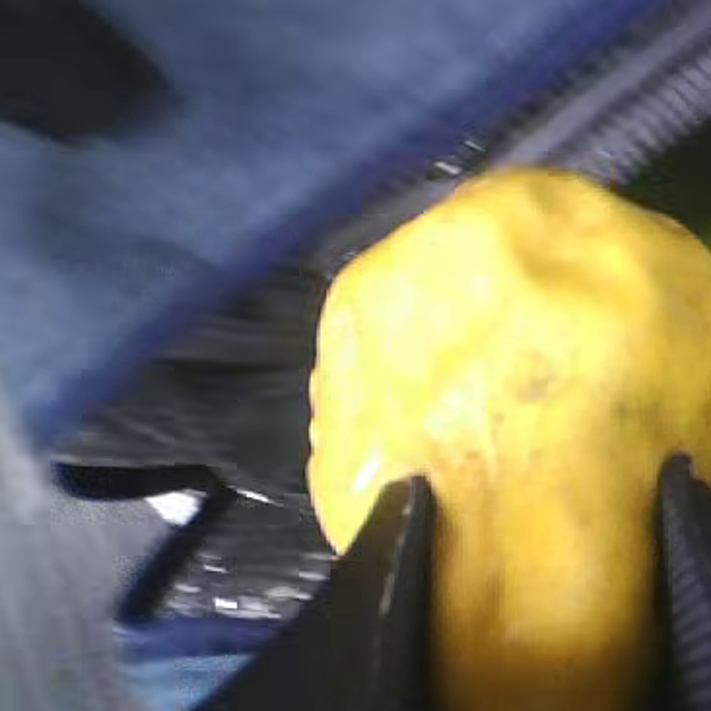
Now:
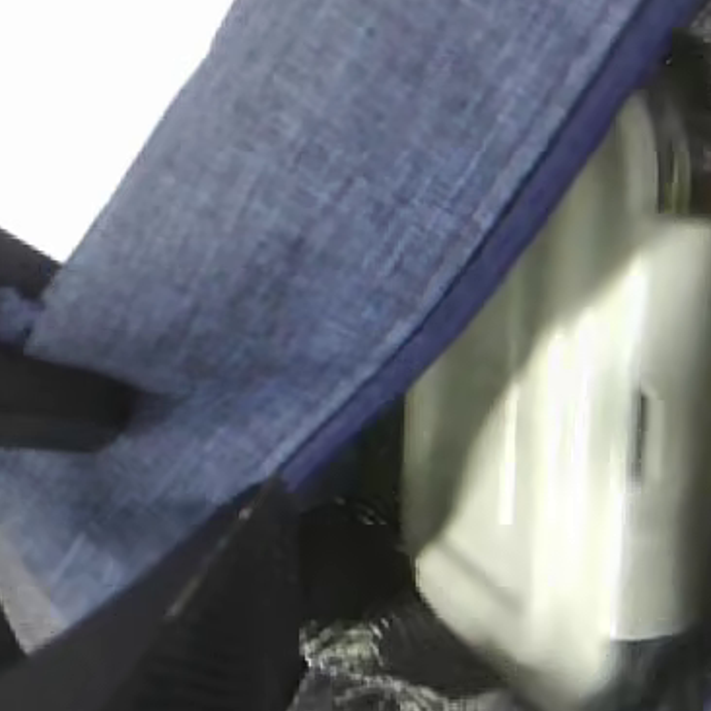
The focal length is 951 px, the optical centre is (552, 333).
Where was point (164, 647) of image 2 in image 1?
on the gripper
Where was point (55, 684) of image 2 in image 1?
on the gripper
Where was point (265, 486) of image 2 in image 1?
on the gripper
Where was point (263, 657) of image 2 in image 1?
on the gripper
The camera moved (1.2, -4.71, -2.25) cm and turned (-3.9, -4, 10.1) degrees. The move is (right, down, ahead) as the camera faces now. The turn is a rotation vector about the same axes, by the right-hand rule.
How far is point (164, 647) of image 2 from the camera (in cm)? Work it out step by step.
Match in image 1: it moves with the camera, so can't triangulate
Depth by eye ≈ 8.0 cm
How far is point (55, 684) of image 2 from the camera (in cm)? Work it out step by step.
Match in image 1: it moves with the camera, so can't triangulate
Depth by eye ≈ 7.4 cm
